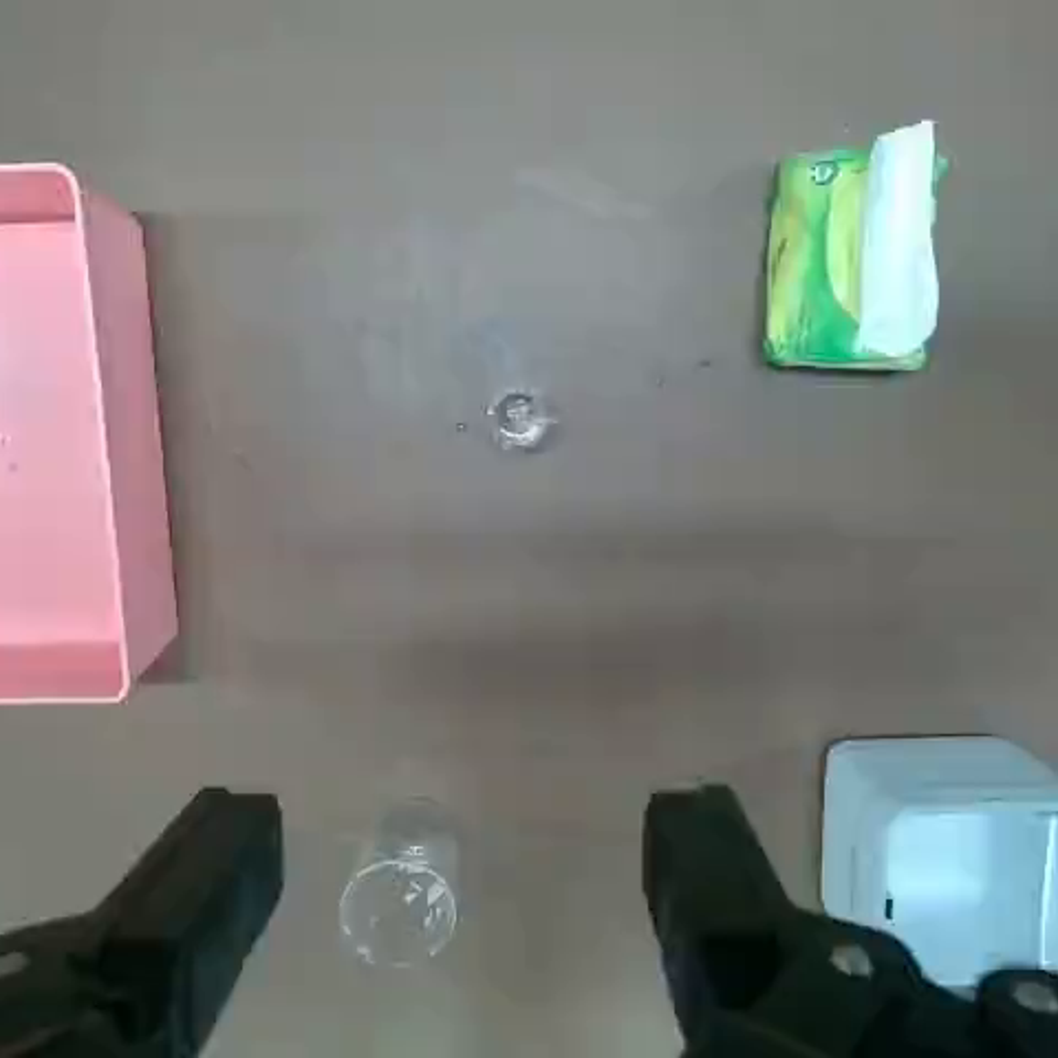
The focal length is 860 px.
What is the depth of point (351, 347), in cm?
59.3
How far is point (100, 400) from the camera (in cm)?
50.1
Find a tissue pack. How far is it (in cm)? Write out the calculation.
Position in the image: (851, 265)
Edges: (848, 366), (859, 151)
Size in pixels = √((859 − 848)² + (366 − 151)²) = 215 px
Actual size ≈ 12.6 cm
Distance = focal length × actual size ÷ size in pixels = 860 × 12.6 ÷ 215 = 50.4 cm
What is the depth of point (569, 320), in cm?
58.8
